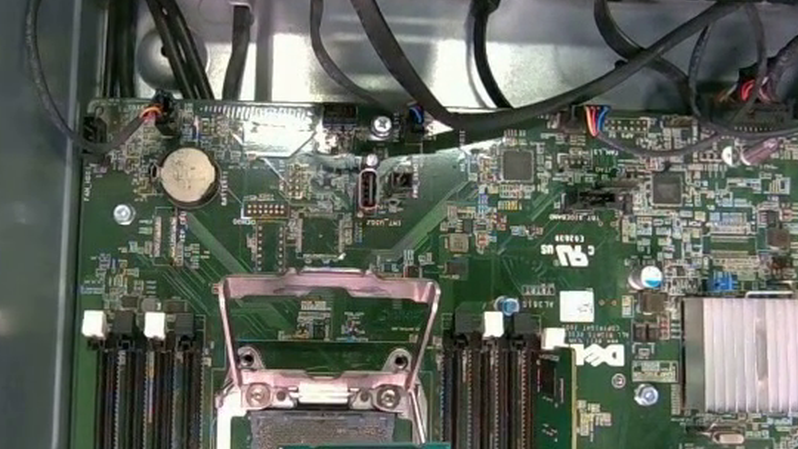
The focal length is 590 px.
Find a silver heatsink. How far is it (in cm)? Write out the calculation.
Position in the image: (744, 344)
Edge pixels: (744, 299), (744, 411)
Size in pixels = 411 - 299 = 112 px
True size ≈ 4.1 cm
Depth = focal length * true size / size in pixels = 590 * 4.1 / 112 = 21.6 cm
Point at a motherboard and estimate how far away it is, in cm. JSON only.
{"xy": [541, 300], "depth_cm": 21.9}
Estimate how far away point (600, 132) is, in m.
0.205
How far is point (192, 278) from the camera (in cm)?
21.5
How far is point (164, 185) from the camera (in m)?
0.211
